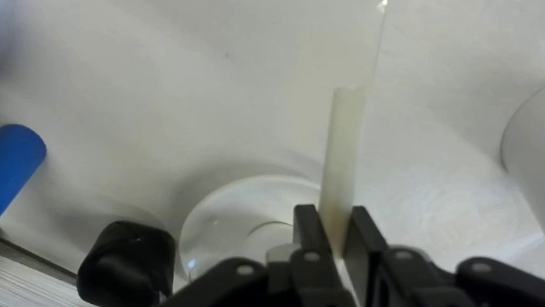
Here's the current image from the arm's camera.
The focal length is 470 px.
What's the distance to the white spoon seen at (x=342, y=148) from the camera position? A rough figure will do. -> approximately 6 in
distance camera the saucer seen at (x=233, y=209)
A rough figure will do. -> approximately 11 in
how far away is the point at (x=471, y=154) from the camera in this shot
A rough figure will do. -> approximately 11 in
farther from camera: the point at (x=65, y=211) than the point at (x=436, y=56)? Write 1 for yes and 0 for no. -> 1
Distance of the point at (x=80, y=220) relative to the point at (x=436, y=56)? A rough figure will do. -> approximately 9 in
